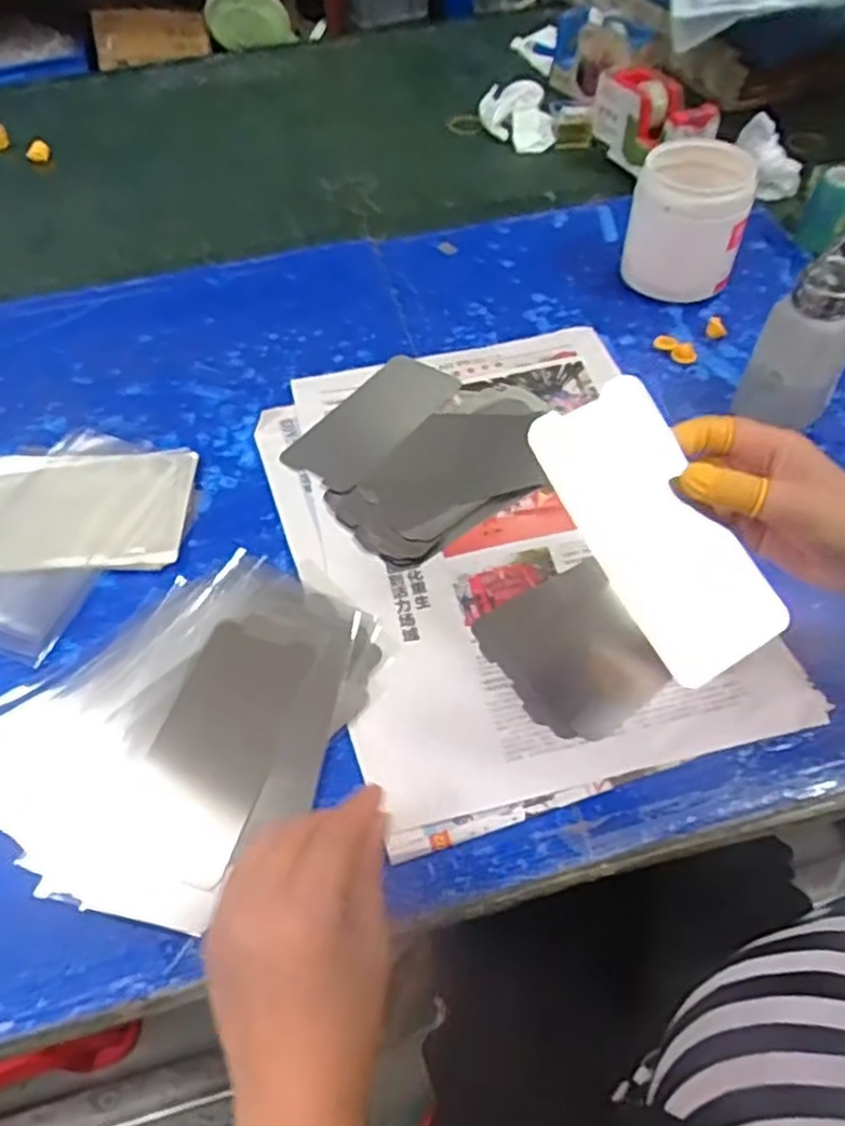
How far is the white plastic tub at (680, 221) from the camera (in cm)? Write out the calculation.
Opposite edges: (710, 139), (662, 302)
True size ≈ 15.1 cm
Size in the image = √((710 − 662)² + (302 − 139)²) = 170 px
Focal length ≈ 750 px
Distance = focal length × true size / size in the image = 750 × 15.1 / 170 = 66.6 cm
